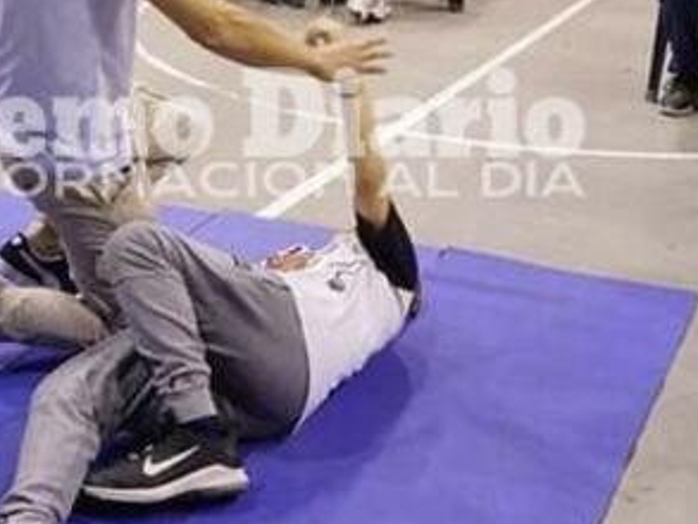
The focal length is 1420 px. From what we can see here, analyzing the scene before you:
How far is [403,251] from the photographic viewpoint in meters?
2.94

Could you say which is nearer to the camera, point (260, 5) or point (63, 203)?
point (63, 203)

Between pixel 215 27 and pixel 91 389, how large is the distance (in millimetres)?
654

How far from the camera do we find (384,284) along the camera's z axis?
2936 mm

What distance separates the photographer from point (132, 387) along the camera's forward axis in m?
2.49

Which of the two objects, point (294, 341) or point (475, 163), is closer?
point (294, 341)

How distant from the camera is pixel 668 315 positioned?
10.8 feet

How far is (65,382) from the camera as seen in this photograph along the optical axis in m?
2.40

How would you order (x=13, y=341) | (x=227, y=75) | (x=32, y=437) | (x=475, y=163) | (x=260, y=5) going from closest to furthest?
(x=32, y=437) → (x=13, y=341) → (x=475, y=163) → (x=227, y=75) → (x=260, y=5)

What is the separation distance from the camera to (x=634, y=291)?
343cm

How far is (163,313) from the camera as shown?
2.42 m

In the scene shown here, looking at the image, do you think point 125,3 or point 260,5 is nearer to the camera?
point 125,3

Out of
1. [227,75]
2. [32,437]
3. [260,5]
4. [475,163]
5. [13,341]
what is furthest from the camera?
[260,5]

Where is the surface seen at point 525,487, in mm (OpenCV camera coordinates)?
(301, 387, 2571)

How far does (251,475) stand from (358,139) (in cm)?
67

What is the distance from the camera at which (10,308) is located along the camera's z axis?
2.76 metres

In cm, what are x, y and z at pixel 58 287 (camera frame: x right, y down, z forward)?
(-62, 6, 299)

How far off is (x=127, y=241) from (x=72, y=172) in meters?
0.18

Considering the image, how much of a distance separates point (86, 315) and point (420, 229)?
4.11 feet

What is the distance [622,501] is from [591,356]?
22.0 inches

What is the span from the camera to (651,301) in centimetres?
338

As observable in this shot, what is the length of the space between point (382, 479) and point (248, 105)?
2433 mm

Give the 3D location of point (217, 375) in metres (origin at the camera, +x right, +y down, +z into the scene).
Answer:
(-0.24, 0.20, 2.59)
